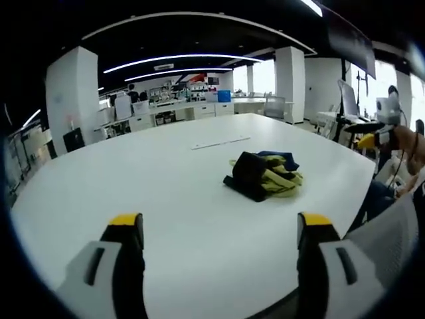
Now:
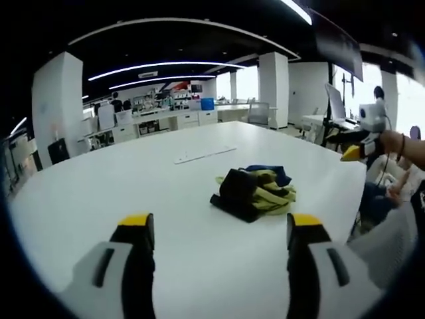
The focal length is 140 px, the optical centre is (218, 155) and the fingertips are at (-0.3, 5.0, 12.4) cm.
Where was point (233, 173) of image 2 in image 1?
[245, 156]
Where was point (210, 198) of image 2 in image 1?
[223, 179]
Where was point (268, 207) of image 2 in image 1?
[276, 189]
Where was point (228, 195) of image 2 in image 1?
[240, 176]
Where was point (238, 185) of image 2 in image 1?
[249, 168]
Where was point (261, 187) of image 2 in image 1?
[270, 169]
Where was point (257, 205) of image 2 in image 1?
[265, 186]
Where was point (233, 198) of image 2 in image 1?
[244, 179]
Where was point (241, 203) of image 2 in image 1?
[251, 184]
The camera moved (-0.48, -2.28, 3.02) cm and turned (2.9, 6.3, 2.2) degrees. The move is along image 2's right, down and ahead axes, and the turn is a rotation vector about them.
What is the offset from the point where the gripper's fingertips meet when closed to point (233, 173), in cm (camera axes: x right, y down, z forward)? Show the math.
Same point in image 1: (245, 156)
Lens distortion: small
Without the rotation = (245, 156) rotated by (-2.9, -6.3, -2.2) degrees = (229, 162)
Disparity in y = 162 - 173 = -11 px
Pixels from centre = 162 - 155 = 7 px
Depth = (focal length * move down - pixels from centre * move ahead) / disparity = (140 * (-2.28) - 7 * 3.02) / (-11) = (-319.2 - 21.14) / (-11) = -340.34 / (-11) = 30.9 cm
Right of the camera = (x - centre x) * depth / focal length = (233 - 218) * 30.9 / 140 = 3.3 cm
Down from the camera = (y - centre y) * depth / focal length = (173 - 155) * 30.9 / 140 = 4.0 cm
Offset = (right, down, depth) - fingertips = (3.3, 4.0, 30.9) - (-0.3, 5.0, 12.4) = (3.6, -1.0, 18.5) cm
Between the fingers? no
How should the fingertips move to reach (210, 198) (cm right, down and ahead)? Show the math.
Same point in image 1: (223, 179)
Lens distortion: too large to triangulate
Estimated depth ≈ 33.9 cm
Right of the camera ≈ -1.9 cm
Down from the camera ≈ 10.6 cm
Offset = (right, down, depth) - fingertips = (-1.9, 10.6, 33.9) - (-0.3, 5.0, 12.4) = (-1.6, 5.6, 21.5) cm
Between the fingers? no
